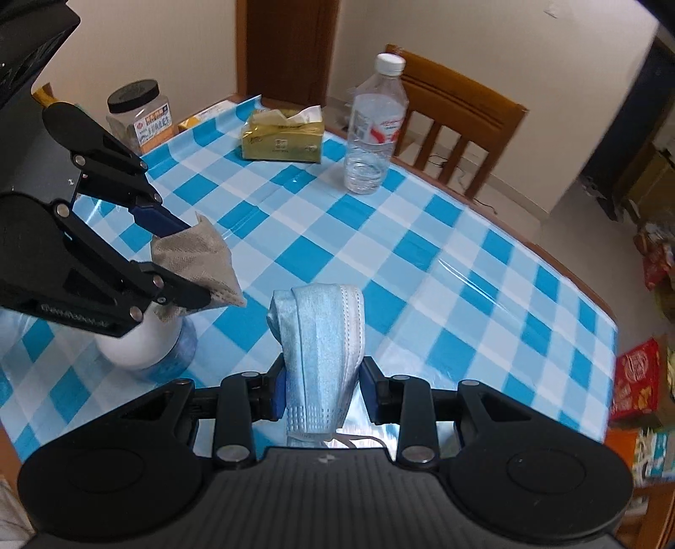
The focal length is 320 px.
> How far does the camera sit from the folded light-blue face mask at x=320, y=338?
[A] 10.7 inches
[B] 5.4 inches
B
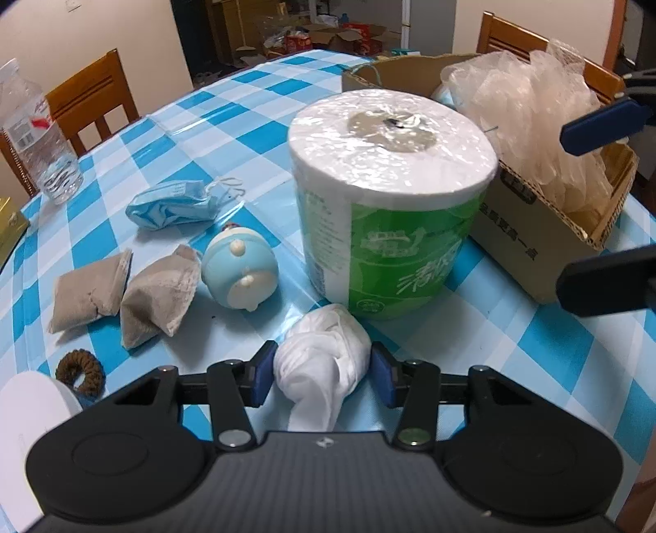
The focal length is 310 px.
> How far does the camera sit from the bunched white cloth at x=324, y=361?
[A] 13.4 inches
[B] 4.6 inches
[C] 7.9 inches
B
